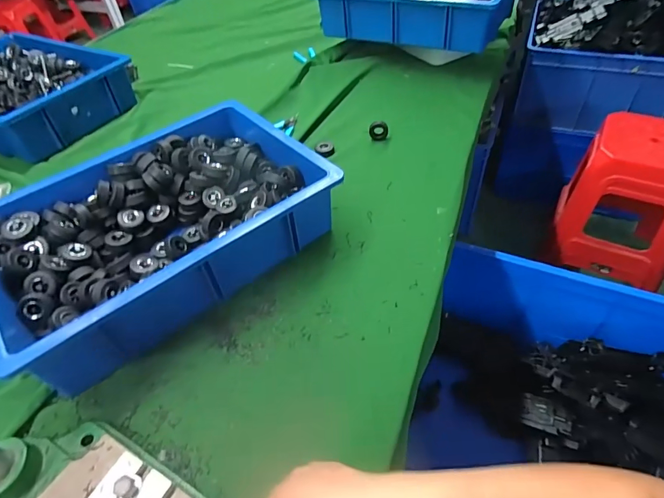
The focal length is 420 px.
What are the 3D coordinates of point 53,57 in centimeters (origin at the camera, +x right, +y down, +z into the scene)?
(-62.9, -43.4, 95.3)

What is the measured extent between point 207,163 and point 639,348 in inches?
33.55

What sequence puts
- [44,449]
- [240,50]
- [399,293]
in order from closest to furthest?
[44,449], [399,293], [240,50]

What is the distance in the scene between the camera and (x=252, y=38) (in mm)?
1183

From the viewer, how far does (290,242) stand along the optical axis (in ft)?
1.920

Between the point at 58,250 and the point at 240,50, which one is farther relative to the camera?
the point at 240,50

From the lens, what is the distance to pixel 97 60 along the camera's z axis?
97.1 centimetres

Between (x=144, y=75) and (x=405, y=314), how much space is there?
3.072 ft

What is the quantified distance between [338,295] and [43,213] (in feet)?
1.426

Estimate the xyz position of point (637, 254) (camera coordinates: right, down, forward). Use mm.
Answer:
(889, 15, 1200)

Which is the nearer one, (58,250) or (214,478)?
(214,478)

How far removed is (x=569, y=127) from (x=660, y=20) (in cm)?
36.3

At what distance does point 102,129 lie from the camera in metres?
0.896

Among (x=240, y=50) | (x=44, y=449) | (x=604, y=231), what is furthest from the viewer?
(x=604, y=231)

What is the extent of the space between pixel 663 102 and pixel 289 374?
4.655 feet

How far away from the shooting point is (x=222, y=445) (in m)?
0.460

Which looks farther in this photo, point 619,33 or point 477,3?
point 619,33

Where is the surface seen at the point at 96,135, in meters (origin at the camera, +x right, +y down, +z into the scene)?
(-0.493, -0.239, 0.886)

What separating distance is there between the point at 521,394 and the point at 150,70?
3.835ft

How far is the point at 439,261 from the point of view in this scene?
23.38 inches

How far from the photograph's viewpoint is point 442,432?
888 mm

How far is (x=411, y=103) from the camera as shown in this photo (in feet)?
2.879

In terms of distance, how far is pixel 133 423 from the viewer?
0.477 meters
